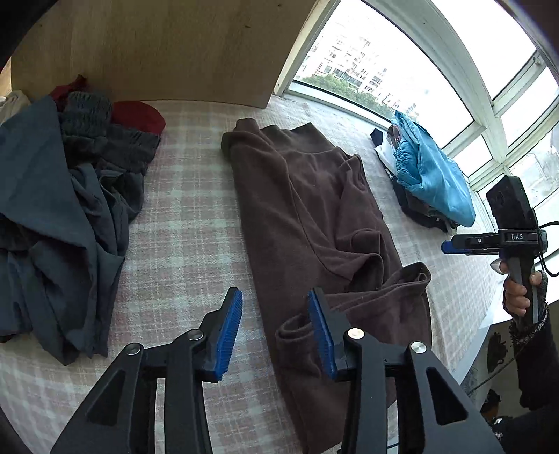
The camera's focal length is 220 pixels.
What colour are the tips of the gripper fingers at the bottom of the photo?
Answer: The tips of the gripper fingers are blue.
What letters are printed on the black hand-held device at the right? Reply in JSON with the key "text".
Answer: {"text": "DAS"}
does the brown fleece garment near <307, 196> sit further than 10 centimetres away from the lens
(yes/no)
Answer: Yes
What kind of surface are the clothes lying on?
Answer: A cloth-covered bed
